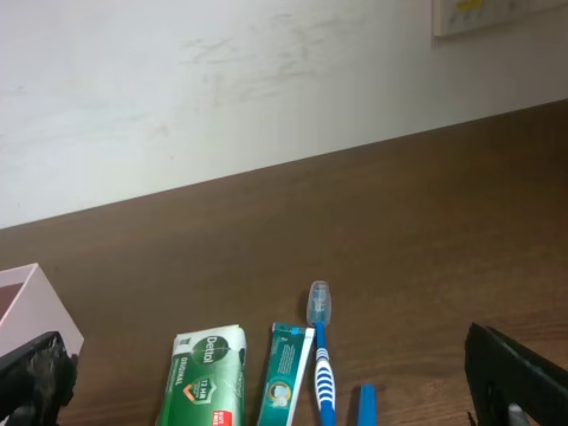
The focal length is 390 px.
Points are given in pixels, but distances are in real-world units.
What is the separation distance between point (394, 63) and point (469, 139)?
0.159 meters

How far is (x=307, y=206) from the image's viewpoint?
0.496m

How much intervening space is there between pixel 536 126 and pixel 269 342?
1.724 ft

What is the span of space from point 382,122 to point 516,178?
21.9cm

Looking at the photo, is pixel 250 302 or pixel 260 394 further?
pixel 250 302

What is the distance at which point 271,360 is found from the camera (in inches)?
11.00

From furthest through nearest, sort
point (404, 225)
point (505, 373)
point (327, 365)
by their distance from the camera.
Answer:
point (404, 225) > point (327, 365) > point (505, 373)

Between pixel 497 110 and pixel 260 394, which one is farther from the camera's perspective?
pixel 497 110

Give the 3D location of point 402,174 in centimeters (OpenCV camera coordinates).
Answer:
(15.8, -5.2, 53.1)

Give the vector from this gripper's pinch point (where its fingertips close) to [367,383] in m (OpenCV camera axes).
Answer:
(0.063, 0.079, 0.165)

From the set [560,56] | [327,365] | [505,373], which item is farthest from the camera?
[560,56]

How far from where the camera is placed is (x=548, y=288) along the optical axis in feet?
1.055

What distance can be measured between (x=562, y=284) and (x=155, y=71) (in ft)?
1.719

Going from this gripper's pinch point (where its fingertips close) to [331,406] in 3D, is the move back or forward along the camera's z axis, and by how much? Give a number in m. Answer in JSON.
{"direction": "forward", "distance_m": 0.150}

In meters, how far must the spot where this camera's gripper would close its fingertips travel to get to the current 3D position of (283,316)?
0.249

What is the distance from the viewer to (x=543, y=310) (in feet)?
0.995

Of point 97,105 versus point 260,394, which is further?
point 97,105

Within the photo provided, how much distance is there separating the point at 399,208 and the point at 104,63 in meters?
0.439

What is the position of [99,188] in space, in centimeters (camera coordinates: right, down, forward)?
(-29.8, -3.9, 59.7)

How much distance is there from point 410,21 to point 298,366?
0.511 metres

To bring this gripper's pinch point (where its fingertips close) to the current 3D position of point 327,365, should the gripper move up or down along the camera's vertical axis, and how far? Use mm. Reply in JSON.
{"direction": "down", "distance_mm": 70}

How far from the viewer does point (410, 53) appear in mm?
587

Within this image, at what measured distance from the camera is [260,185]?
574 mm

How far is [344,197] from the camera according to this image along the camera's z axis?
1.646 feet

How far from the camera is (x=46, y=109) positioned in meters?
0.529

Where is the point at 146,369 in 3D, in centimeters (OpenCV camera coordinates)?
(-11.4, 12.9, 30.7)

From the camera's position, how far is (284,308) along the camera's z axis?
1.133 ft
